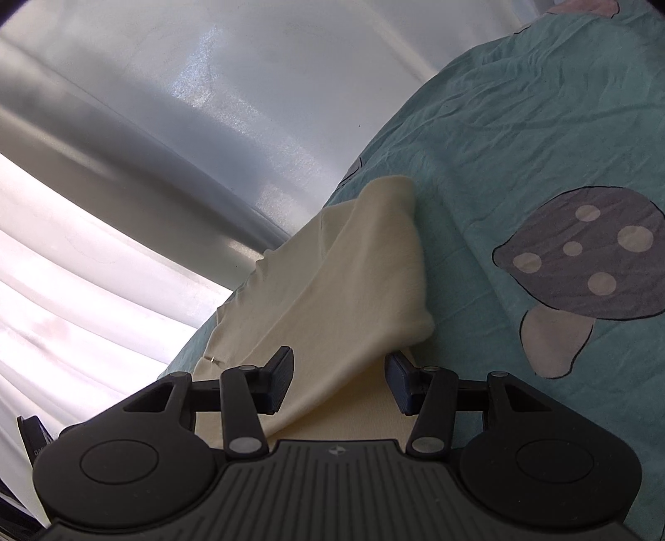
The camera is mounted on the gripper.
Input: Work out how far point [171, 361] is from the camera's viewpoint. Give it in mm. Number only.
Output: 653
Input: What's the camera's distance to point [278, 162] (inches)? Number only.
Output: 16.6
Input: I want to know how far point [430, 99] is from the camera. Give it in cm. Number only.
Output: 29.5
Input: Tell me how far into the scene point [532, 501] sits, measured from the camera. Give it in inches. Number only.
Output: 1.4
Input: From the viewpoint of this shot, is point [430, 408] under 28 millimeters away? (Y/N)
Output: N
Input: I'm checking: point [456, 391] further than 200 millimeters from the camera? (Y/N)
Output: N
